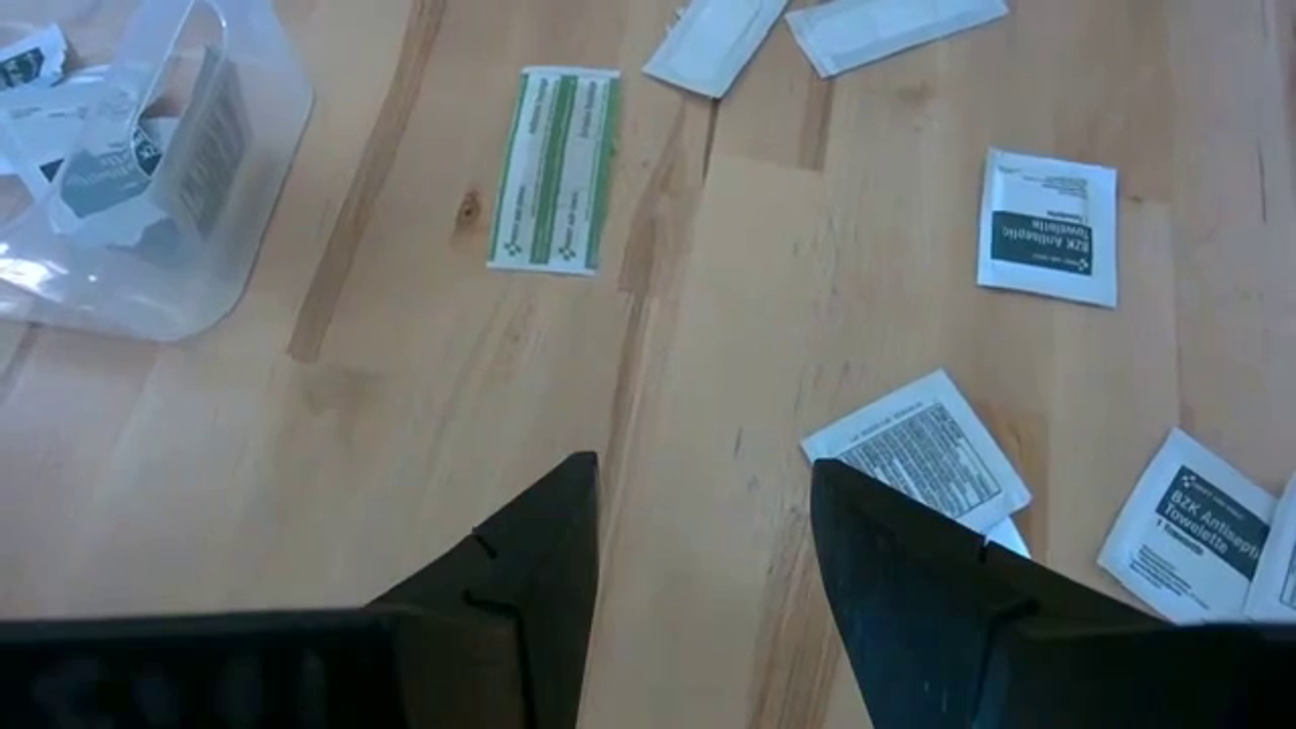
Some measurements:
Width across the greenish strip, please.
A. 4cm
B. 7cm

A.

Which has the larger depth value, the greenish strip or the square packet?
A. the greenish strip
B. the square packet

A.

